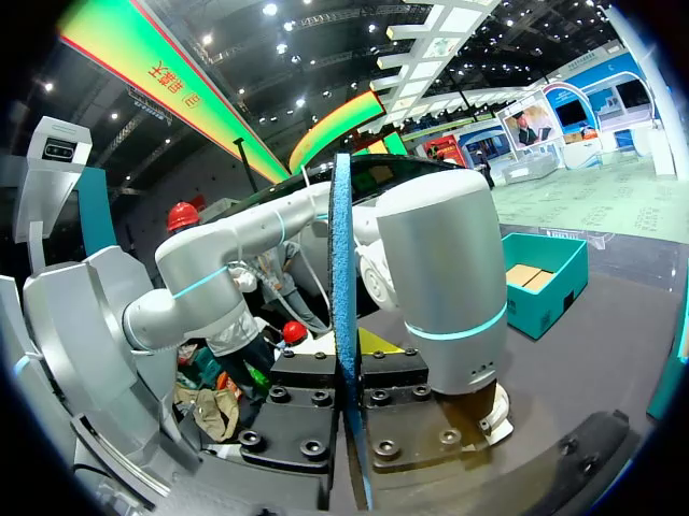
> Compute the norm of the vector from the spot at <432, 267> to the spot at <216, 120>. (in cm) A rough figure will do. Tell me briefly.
About 674 cm, straight-line.
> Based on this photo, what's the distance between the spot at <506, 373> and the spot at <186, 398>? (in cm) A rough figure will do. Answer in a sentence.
I'd say 201 cm.
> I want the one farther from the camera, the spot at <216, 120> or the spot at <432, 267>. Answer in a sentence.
That would be the spot at <216, 120>.
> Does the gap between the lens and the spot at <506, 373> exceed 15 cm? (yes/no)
yes
